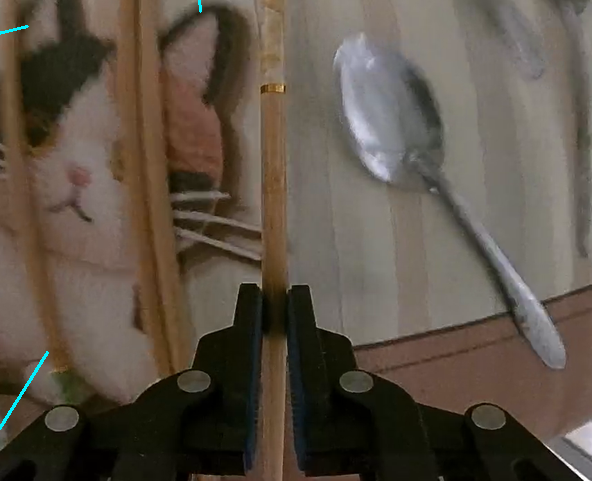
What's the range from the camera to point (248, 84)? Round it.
12 centimetres
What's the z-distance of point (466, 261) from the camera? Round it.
14 centimetres
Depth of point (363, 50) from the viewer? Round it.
13 centimetres
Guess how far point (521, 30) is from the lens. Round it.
13 centimetres
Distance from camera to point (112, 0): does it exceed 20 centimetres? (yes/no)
No
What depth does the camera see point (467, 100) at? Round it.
13 centimetres
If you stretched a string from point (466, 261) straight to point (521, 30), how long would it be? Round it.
9 centimetres
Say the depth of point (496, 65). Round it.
13 centimetres
